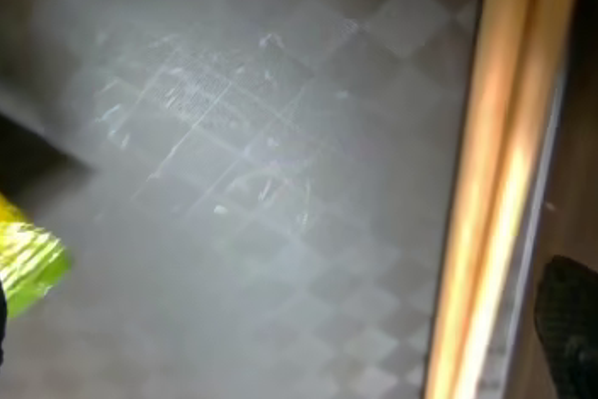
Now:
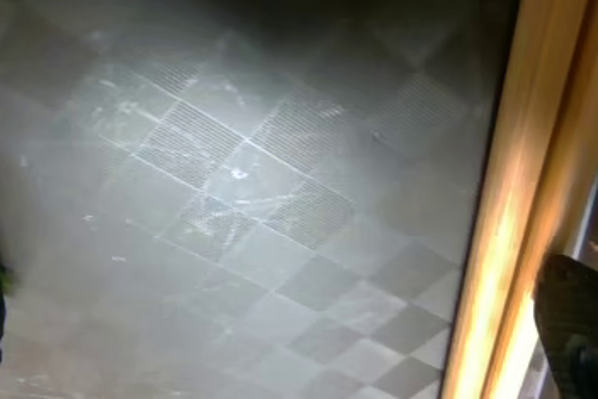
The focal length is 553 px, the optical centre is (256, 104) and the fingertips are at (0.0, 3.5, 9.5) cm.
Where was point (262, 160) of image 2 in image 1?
[290, 134]
